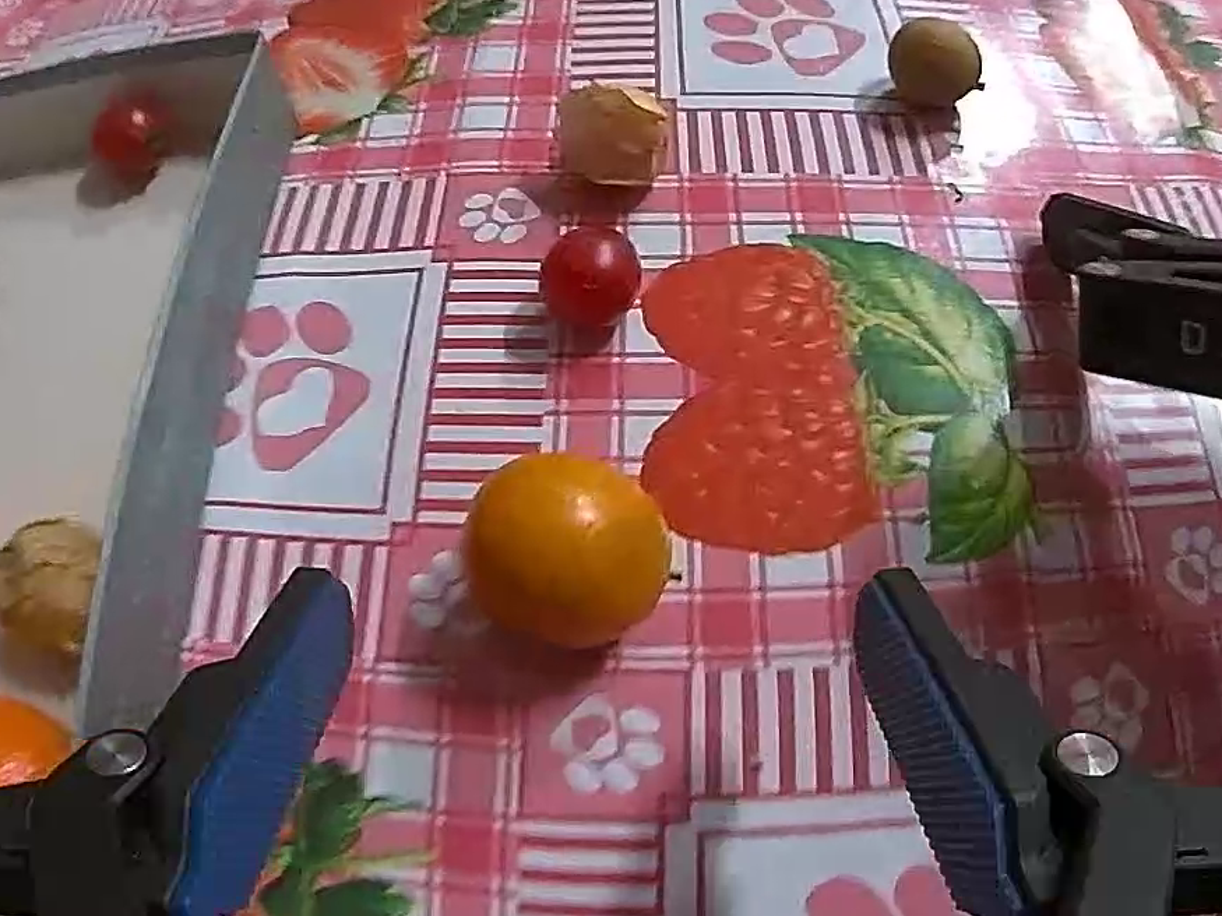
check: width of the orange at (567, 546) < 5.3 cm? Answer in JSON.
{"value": true}
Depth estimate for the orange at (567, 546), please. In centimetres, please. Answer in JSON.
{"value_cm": 13.3}
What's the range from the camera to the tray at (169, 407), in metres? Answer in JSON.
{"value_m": 0.156}
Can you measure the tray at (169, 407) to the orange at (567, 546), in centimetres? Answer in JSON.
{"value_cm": 8.6}
